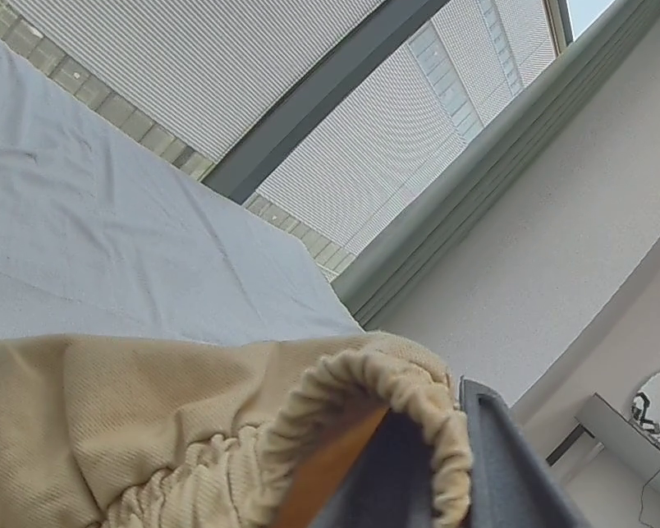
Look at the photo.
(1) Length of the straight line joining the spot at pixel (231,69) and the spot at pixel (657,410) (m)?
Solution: 2.66 meters
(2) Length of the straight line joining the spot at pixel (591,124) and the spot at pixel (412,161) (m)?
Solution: 1.05 meters
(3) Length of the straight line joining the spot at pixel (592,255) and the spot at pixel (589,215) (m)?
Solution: 0.21 meters
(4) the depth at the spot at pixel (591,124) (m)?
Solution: 1.87 meters
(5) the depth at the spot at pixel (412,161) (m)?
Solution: 1.79 meters
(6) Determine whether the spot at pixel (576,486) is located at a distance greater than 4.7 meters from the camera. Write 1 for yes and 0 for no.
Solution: 0
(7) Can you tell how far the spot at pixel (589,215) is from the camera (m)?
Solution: 1.78 meters
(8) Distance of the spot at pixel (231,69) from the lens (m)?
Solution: 1.27 meters
